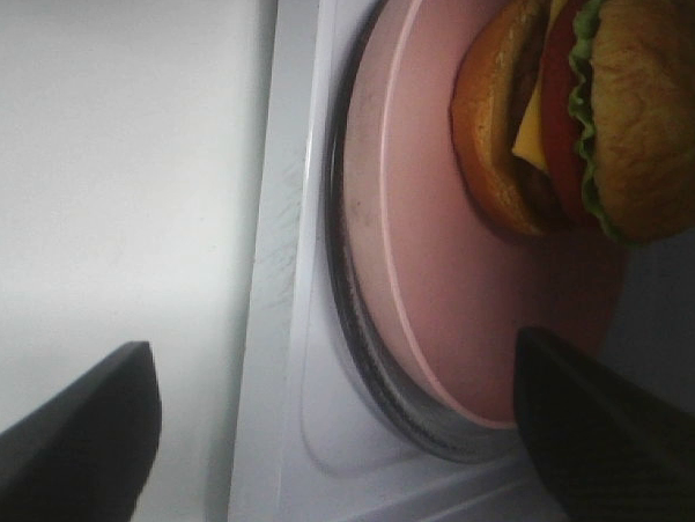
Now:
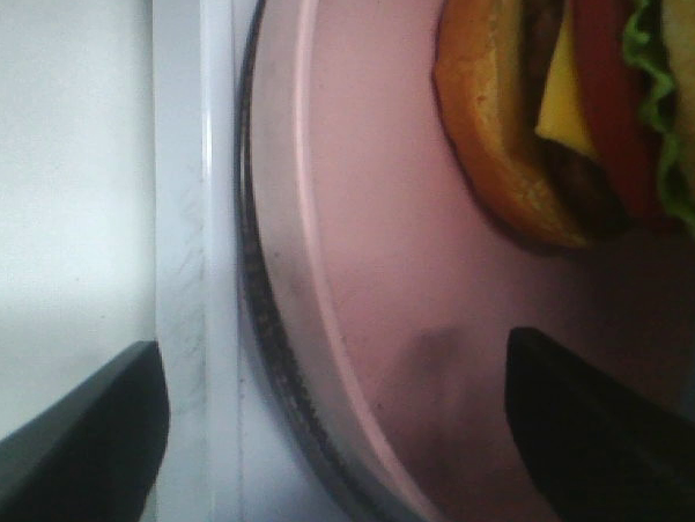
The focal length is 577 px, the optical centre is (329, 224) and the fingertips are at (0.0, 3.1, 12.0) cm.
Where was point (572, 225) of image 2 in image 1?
[530, 218]
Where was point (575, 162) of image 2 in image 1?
[534, 174]
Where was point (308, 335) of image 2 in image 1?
[371, 253]
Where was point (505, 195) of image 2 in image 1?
[489, 192]
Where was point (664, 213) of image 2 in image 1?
[584, 211]
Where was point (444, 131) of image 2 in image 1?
[453, 146]
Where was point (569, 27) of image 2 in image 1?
[539, 88]
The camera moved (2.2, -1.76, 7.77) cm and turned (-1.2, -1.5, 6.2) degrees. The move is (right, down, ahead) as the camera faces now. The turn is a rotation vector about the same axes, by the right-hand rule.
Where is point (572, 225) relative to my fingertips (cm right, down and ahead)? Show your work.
In image 1: (530, 218)
Lens distortion: small
With the camera's turn undone = (530, 218) rotated by (1.2, 1.5, -6.2) degrees = (545, 183)
Shift in y = 183 - 225 = -42 px
Pixels from centre = 183 - 224 = -41 px
Depth = (focal length * move down - pixels from centre * move ahead) / shift = (577 * (-1.76) - (-41) * 7.77) / (-42) = (-1015.52 - (-318.57)) / (-42) = -696.95 / (-42) = 16.6 cm
Right of the camera = (x - centre x) * depth / focal length = (572 - 329) * 16.6 / 577 = 7.0 cm
Down from the camera = (y - centre y) * depth / focal length = (225 - 224) * 16.6 / 577 = 0.0 cm
Offset = (right, down, depth) - fingertips = (7.0, 0.0, 16.6) - (0.0, 3.1, 12.0) = (7.0, -3.1, 4.6) cm
Between the fingers? no
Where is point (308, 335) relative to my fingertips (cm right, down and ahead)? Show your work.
In image 1: (371, 253)
Lens distortion: small
With the camera's turn undone = (371, 253) rotated by (1.2, 1.5, -6.2) degrees = (388, 235)
Shift in y = 235 - 335 = -100 px
Pixels from centre = 235 - 224 = 11 px
Depth = (focal length * move down - pixels from centre * move ahead) / shift = (577 * (-1.76) - 11 * 7.77) / (-100) = (-1015.52 - 85.47) / (-100) = -1100.99 / (-100) = 11.0 cm
Right of the camera = (x - centre x) * depth / focal length = (308 - 329) * 11.0 / 577 = -0.4 cm
Down from the camera = (y - centre y) * depth / focal length = (335 - 224) * 11.0 / 577 = 2.1 cm
Offset = (right, down, depth) - fingertips = (-0.4, 2.1, 11.0) - (0.0, 3.1, 12.0) = (-0.4, -1.0, -1.0) cm
Between the fingers? maybe
